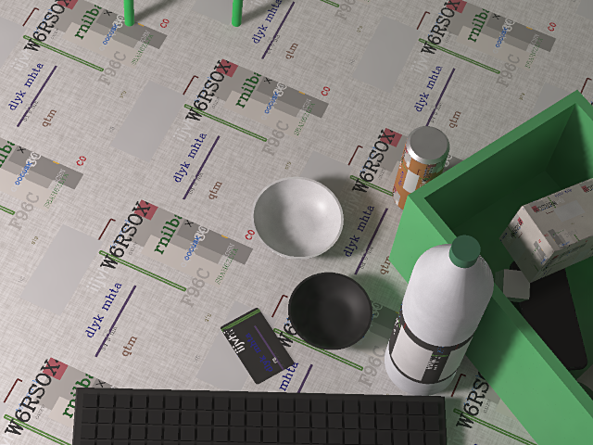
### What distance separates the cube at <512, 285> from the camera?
5.7 ft.

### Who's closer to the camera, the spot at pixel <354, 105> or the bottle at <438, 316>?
The bottle at <438, 316>.

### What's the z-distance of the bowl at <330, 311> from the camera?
5.9 ft.

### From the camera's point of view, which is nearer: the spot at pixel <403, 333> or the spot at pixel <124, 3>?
The spot at pixel <403, 333>.

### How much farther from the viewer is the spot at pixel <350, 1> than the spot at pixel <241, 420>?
1.0 ft.

